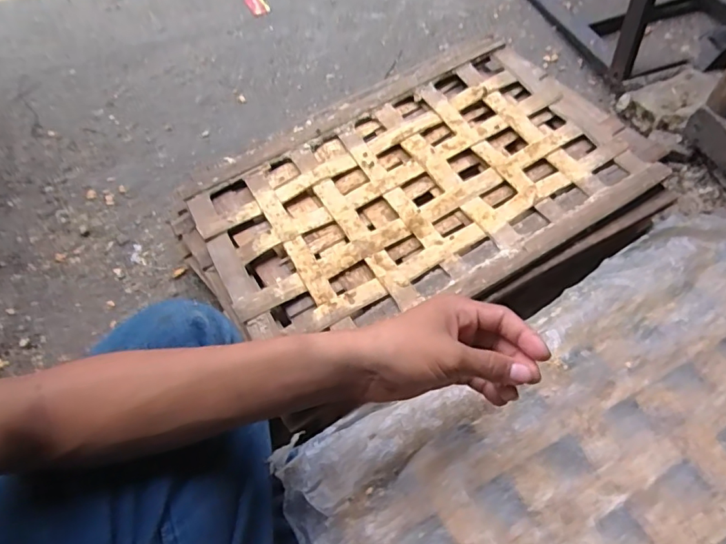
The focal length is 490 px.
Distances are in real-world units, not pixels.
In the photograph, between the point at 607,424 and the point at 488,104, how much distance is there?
459 millimetres

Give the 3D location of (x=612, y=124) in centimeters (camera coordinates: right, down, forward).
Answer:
(34.9, -20.6, 69.5)

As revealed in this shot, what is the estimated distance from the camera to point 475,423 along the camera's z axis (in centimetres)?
46.2

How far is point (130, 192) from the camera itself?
2.623 feet

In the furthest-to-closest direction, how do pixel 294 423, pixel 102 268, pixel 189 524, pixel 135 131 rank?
pixel 135 131
pixel 102 268
pixel 294 423
pixel 189 524

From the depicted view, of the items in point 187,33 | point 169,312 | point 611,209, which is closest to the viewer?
point 169,312

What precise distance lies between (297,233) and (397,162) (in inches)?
7.03

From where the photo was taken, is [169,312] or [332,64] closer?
[169,312]

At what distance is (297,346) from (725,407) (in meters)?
0.41

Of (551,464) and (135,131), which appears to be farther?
(135,131)

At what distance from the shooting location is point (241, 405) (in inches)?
13.69

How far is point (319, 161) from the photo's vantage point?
67.9 centimetres

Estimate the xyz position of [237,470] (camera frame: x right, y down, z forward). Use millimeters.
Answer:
(-104, 164, 409)

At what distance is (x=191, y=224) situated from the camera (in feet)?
2.15

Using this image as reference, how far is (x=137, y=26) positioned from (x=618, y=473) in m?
1.16

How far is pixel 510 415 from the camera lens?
1.523 ft

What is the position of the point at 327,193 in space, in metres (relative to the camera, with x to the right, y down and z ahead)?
(-0.046, -0.101, 0.637)

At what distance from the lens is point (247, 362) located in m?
0.35

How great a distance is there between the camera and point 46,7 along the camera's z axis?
1.08 meters

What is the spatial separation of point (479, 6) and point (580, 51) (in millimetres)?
254

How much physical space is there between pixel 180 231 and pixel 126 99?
43.2 cm

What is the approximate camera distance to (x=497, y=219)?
0.60m
